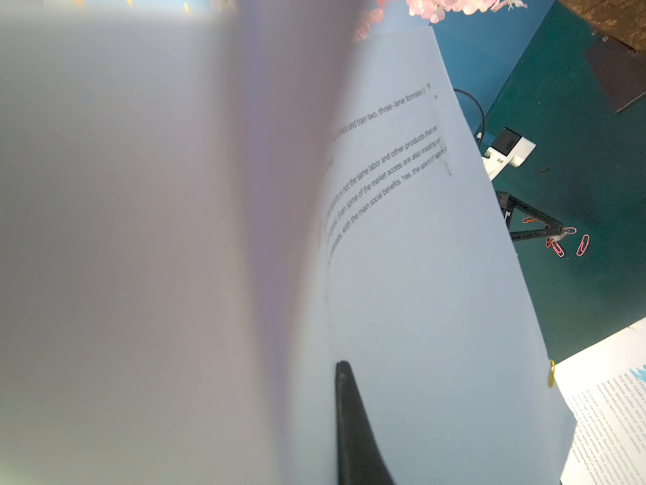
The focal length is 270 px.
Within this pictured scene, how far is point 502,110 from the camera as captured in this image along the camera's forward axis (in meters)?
0.578

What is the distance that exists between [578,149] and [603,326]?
24.5 centimetres

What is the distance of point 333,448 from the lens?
0.071m

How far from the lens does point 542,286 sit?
16.00 inches

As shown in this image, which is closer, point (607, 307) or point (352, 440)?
point (352, 440)

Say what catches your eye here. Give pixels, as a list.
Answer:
- yellow paperclip (551, 373)

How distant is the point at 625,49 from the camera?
1.190 feet

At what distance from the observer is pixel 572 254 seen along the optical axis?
1.233 ft

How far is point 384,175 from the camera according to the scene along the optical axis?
123 millimetres

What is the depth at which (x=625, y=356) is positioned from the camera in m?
0.301

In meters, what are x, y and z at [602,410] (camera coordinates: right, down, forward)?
(0.315, 0.176, 0.311)

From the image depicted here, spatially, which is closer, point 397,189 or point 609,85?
point 397,189

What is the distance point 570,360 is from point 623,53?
408 millimetres

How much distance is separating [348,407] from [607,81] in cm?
57.4

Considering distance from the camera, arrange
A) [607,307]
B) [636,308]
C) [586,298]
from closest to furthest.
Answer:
1. [636,308]
2. [607,307]
3. [586,298]

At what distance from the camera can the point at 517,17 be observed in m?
0.536

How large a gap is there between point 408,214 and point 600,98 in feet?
1.610

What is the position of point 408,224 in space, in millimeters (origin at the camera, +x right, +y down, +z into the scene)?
(40, -8, 124)
